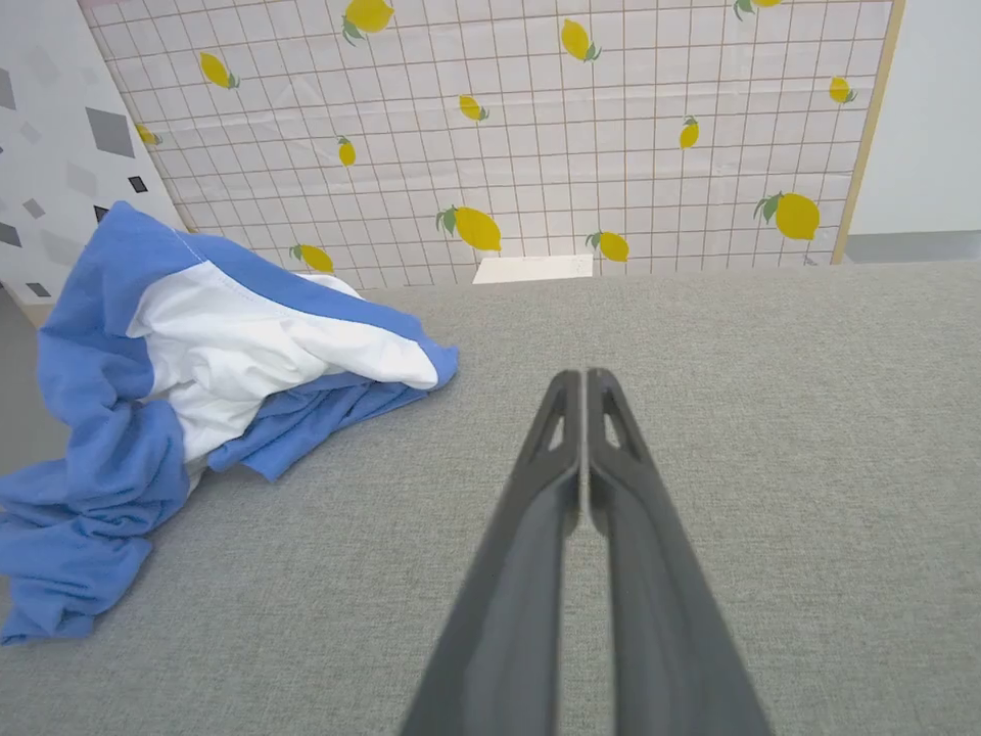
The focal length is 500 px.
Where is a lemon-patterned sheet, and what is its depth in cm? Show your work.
Position in the image: (402, 139)
Opposite edges: (146, 144), (858, 144)
Size in the image = 858 - 146 = 712 px
Actual size ≈ 123.0 cm
Distance = focal length × actual size / size in the image = 500 × 123.0 / 712 = 86.4 cm
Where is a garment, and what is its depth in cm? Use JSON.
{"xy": [216, 356], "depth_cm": 24.5}
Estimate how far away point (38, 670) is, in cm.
20.7
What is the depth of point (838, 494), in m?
0.240
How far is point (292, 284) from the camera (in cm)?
27.1
